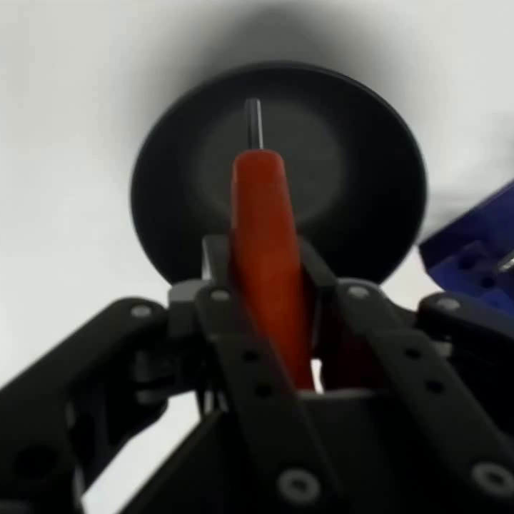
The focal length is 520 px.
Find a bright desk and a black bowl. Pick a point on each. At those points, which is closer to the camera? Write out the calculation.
Bright desk: at (42, 165), depth ≈ 40.6 cm
Black bowl: at (381, 178), depth ≈ 32.3 cm
Depths: 32.3 < 40.6
Answer: black bowl
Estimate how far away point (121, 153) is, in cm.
38.6
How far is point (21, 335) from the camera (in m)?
0.504
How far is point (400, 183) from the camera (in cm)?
30.4
